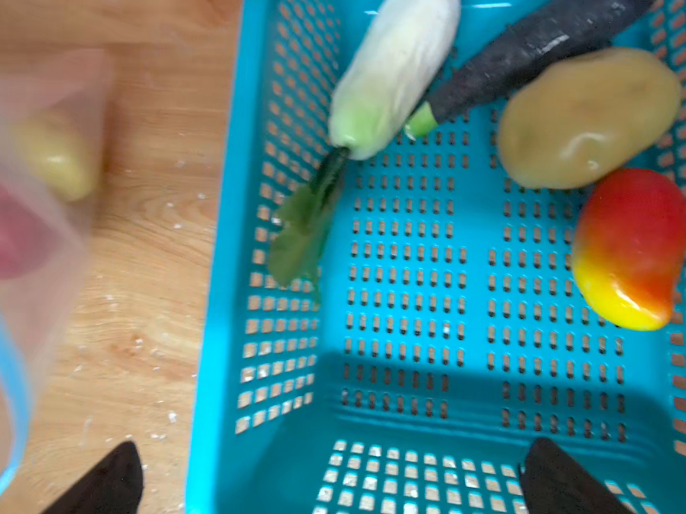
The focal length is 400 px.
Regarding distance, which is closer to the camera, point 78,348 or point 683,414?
point 683,414

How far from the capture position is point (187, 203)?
1.007 feet

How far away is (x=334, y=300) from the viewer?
0.899ft

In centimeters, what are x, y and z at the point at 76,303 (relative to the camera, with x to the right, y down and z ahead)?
(-21.1, 3.4, 31.4)

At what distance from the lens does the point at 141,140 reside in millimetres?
320

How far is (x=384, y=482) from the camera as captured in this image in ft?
0.710

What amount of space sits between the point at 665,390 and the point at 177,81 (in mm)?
388

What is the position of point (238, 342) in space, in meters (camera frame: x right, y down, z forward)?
(-0.048, 0.036, 0.183)

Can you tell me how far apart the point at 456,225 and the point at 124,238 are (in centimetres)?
25.4

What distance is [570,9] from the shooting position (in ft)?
0.765

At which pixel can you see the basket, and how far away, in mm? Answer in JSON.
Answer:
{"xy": [210, 358], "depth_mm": 178}

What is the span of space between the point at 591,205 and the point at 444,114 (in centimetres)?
9.9

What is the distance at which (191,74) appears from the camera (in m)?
0.319

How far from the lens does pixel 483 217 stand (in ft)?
0.869

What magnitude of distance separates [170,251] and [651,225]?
1.009 feet

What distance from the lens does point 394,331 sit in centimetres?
26.6

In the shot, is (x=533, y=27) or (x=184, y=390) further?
(x=184, y=390)

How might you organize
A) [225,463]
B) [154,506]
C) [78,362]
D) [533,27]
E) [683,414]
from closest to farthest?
[225,463] < [683,414] < [533,27] < [154,506] < [78,362]
